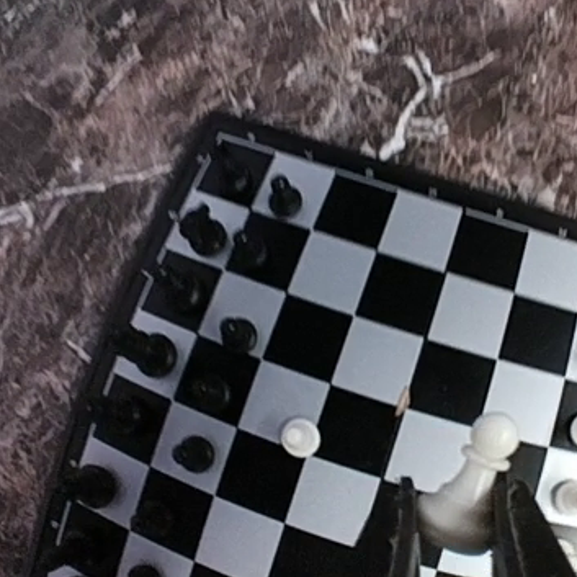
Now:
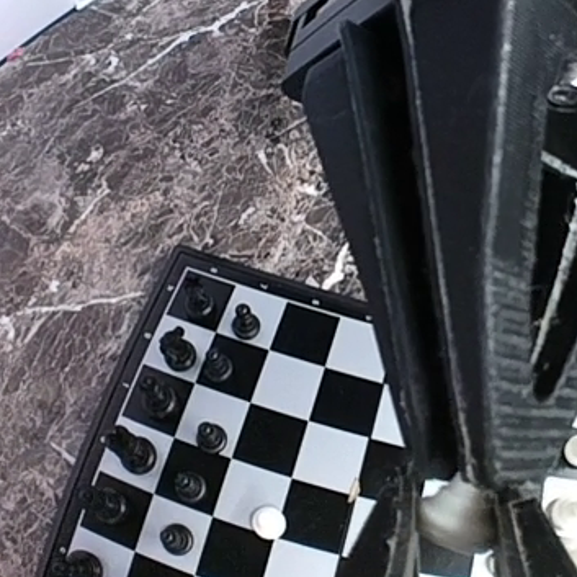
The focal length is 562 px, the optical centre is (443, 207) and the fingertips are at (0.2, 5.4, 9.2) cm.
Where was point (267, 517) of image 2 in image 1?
[299, 431]
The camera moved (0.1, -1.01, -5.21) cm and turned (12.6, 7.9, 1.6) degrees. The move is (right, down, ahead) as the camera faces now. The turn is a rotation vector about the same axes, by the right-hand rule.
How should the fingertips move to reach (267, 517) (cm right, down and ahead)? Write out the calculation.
In image 1: (299, 431)
Lens distortion: too large to triangulate
Estimated depth ≈ 22.8 cm
Right of the camera ≈ -8.3 cm
Down from the camera ≈ 14.6 cm
From the fingertips = (right, down, depth) - fingertips = (-8.3, 14.6, 22.8) - (0.2, 5.4, 9.2) = (-8.5, 9.2, 13.6) cm
Would the fingertips close on that exact spot? no
